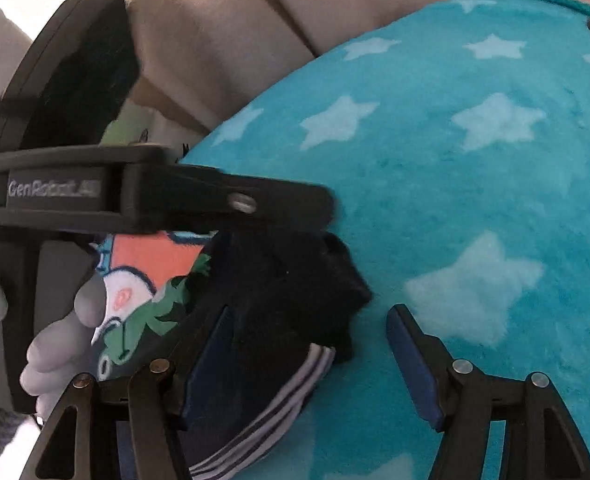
What is the Euclidean distance between pixel 284,78 and pixel 356,75, in inches?

3.7 in

If I'm looking through this camera, how far away is pixel 356,75, in inches?

8.4 in

From this vantage point, how far off is pixel 550,265, in inches?

3.5 in

I need to know: is pixel 341,444 nearer the camera than pixel 284,78 is?

yes

Find the depth of pixel 207,225. Measure in inches.

3.2 in

Please report the distance between the lens and pixel 271,171. Measure in inches.

8.4 in

